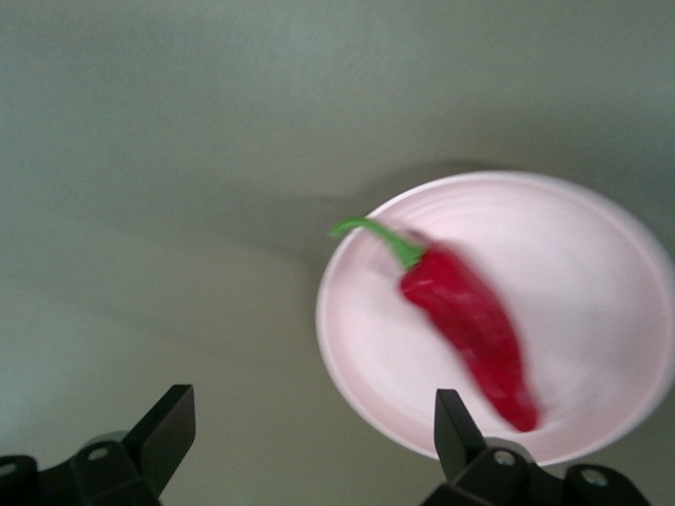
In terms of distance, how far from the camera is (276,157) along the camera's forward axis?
26.3 cm

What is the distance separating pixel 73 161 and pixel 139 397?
222 millimetres

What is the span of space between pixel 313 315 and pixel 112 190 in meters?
0.180

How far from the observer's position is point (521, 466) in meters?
0.101

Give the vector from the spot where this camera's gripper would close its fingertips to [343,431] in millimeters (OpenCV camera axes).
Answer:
(12, 80, 169)

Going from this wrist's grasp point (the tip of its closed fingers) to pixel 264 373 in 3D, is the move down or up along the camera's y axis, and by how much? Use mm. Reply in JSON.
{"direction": "down", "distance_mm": 33}

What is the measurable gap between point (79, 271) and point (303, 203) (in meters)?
0.218

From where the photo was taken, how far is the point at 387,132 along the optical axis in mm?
239

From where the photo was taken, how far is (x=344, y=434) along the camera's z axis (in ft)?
1.098

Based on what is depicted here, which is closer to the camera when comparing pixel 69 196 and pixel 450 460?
pixel 450 460

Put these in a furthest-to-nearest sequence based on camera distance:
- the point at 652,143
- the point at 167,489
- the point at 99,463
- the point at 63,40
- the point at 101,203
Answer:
the point at 167,489
the point at 101,203
the point at 63,40
the point at 652,143
the point at 99,463

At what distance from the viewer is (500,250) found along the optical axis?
0.240 metres

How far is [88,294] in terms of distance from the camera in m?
0.354

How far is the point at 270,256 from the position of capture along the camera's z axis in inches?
11.48

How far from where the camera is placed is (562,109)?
0.211m

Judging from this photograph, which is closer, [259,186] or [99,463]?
[99,463]

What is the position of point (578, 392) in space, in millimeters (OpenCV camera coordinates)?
(147, 84, 251)

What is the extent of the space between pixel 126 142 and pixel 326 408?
251 mm

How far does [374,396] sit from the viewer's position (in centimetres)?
28.6

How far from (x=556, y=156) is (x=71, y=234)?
14.17 inches

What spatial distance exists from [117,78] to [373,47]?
175mm

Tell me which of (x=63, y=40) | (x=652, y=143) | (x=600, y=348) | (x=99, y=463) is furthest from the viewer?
(x=63, y=40)

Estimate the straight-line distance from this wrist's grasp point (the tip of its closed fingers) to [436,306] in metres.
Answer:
0.096

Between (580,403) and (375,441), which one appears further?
(375,441)

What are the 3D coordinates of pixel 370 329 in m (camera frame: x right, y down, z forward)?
(0.020, 0.049, 0.280)

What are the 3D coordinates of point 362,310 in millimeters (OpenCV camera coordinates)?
(14, 36, 275)

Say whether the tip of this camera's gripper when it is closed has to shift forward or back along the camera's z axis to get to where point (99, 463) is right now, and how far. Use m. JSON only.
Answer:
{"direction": "back", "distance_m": 0.064}
